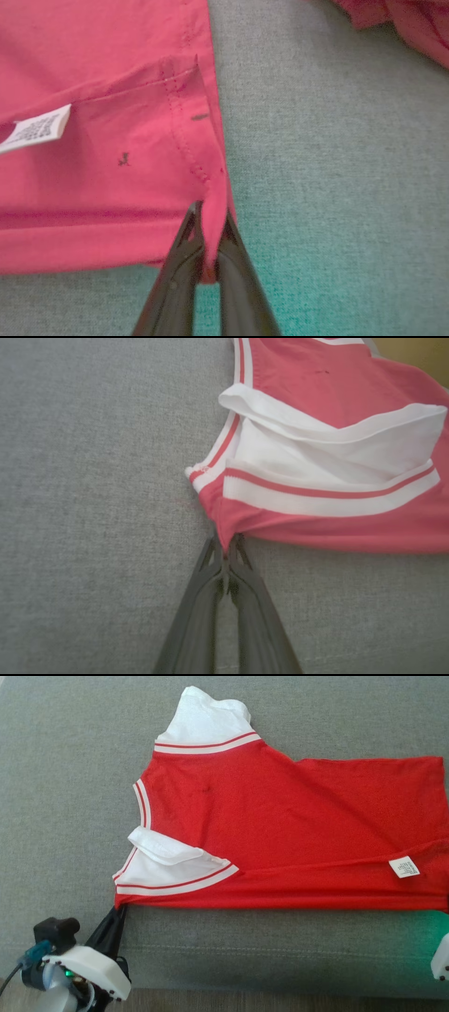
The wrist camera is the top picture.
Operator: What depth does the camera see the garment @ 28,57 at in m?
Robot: 0.125 m
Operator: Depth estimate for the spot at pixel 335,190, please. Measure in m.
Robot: 0.125 m
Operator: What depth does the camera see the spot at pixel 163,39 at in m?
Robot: 0.135 m
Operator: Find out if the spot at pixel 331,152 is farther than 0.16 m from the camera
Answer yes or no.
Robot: No
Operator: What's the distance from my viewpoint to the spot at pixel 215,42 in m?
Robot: 0.142 m
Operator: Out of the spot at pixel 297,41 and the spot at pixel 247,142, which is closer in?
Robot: The spot at pixel 247,142
